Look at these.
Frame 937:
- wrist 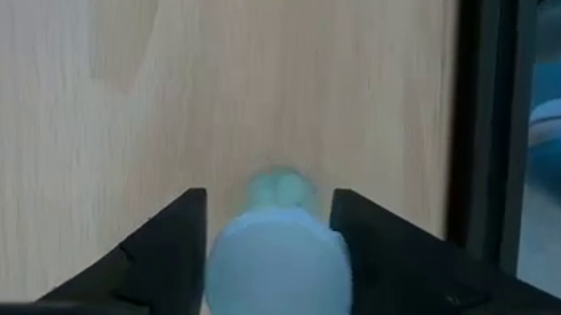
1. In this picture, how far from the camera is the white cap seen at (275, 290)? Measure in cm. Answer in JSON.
{"result_cm": 8.9}
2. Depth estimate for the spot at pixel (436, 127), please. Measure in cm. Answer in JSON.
{"result_cm": 14.5}
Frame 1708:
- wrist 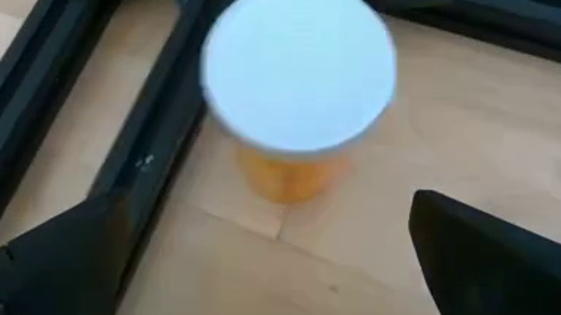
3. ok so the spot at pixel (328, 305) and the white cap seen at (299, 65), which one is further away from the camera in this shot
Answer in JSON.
{"result": "spot at pixel (328, 305)"}
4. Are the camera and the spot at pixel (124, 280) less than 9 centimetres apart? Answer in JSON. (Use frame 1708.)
{"result": false}
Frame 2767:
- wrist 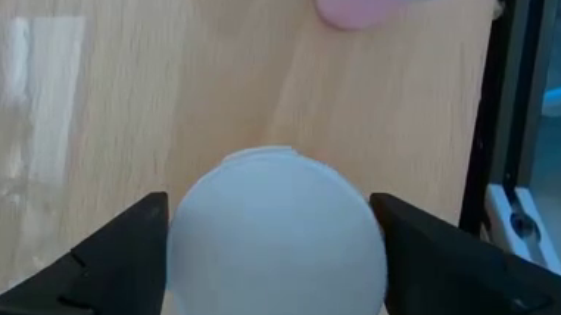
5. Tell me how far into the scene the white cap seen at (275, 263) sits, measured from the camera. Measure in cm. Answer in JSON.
{"result_cm": 9.5}
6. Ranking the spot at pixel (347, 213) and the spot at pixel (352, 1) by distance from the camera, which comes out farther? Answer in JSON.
{"result": "spot at pixel (352, 1)"}
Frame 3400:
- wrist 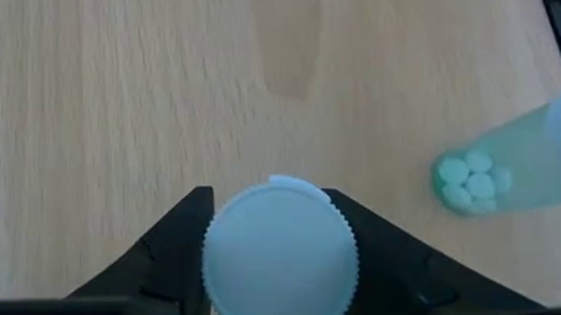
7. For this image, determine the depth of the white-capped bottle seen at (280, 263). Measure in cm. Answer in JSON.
{"result_cm": 8.0}
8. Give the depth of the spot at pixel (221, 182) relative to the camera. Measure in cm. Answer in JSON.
{"result_cm": 14.7}
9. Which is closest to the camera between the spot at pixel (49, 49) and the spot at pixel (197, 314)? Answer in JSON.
{"result": "spot at pixel (197, 314)"}
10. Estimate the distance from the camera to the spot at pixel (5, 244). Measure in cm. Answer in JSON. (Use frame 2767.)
{"result_cm": 15.6}
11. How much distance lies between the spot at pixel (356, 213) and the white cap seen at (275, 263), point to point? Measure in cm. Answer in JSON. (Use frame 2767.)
{"result_cm": 1.8}
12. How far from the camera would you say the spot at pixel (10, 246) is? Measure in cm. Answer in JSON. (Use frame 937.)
{"result_cm": 15.1}
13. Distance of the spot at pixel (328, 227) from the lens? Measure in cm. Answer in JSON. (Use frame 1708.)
{"result_cm": 16.9}
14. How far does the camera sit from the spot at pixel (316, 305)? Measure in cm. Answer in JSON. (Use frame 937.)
{"result_cm": 8.9}
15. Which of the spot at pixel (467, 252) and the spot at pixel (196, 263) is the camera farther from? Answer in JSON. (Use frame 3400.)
{"result": "spot at pixel (467, 252)"}
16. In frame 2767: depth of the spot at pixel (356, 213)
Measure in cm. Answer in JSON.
{"result_cm": 9.5}
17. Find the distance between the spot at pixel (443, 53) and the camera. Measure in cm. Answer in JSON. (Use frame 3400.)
{"result_cm": 16.8}
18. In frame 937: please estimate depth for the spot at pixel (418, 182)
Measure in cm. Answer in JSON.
{"result_cm": 14.7}
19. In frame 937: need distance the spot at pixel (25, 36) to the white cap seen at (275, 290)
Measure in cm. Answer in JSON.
{"result_cm": 11.5}
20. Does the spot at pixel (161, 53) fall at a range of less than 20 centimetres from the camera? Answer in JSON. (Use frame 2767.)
{"result": true}
